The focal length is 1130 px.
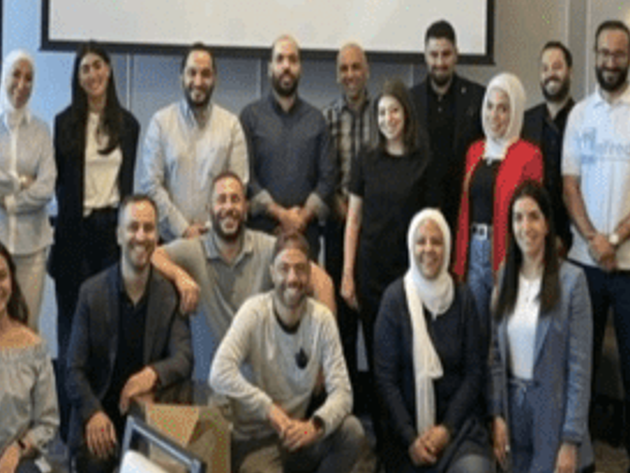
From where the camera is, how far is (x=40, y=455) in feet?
10.2

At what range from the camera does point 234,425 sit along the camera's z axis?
11.8 ft

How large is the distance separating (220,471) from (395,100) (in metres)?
1.78

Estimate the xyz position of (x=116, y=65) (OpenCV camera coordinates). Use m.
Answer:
(-1.04, -0.89, 5.91)

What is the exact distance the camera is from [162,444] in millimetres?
2139

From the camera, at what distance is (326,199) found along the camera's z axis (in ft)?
15.4

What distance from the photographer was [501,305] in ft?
12.5

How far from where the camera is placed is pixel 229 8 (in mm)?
5775

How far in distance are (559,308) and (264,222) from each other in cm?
141

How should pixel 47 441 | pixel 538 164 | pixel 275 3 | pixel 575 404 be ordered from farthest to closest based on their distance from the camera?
pixel 275 3
pixel 538 164
pixel 575 404
pixel 47 441

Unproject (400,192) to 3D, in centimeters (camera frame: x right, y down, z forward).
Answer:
(33, -17, 447)

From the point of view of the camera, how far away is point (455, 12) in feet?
19.1

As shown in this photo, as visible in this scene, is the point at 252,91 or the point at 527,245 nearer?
the point at 527,245

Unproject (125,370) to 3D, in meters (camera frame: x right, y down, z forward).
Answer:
(-0.62, 0.44, 3.69)

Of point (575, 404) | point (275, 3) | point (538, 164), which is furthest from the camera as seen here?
point (275, 3)

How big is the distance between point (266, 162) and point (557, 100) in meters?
1.42

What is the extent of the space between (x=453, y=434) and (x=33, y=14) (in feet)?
11.2

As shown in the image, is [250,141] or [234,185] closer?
[234,185]

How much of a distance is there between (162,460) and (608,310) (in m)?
2.21

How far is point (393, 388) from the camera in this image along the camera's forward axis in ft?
12.7

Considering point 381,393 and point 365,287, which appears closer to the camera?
point 381,393

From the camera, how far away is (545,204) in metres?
3.78

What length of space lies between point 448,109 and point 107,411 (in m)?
2.12
